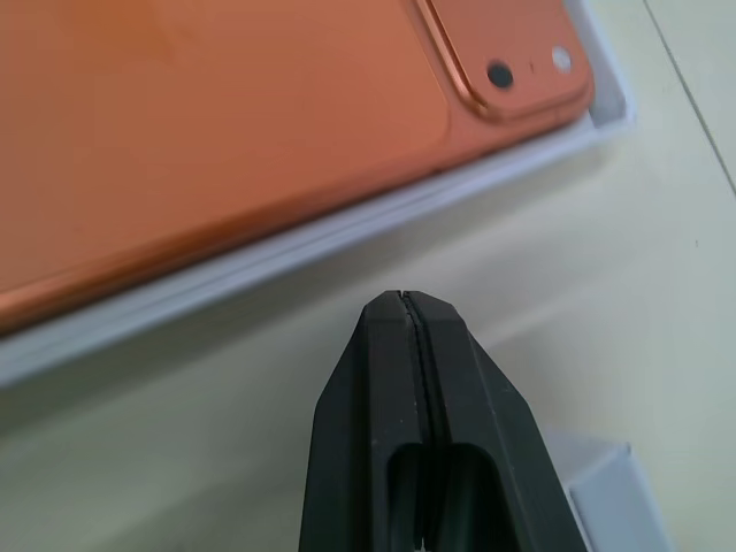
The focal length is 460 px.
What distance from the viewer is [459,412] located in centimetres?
6.1

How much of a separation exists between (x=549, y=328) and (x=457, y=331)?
65 millimetres

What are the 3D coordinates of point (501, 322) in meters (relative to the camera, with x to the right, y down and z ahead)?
(0.038, 0.013, 0.122)

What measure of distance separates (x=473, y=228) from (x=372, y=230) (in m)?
0.031

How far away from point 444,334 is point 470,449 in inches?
0.80

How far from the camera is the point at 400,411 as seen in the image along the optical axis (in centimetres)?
6.0

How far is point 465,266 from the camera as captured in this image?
0.390 ft

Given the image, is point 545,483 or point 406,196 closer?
point 545,483

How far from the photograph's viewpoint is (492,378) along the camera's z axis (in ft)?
0.222

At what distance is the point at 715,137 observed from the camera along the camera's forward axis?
16.1 cm

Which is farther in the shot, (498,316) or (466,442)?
(498,316)

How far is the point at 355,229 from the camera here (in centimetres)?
10.3

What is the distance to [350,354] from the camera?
73 mm

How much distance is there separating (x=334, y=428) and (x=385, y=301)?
2.7 centimetres

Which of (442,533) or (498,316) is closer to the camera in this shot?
(442,533)

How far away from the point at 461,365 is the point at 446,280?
0.050 meters

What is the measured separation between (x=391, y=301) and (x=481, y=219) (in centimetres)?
5.2

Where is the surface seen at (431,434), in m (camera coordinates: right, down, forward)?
(0.009, 0.021, 0.060)

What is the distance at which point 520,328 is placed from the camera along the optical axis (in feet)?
0.407

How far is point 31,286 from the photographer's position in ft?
0.253

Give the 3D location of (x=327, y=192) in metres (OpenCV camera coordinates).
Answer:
(-0.007, -0.017, 0.093)
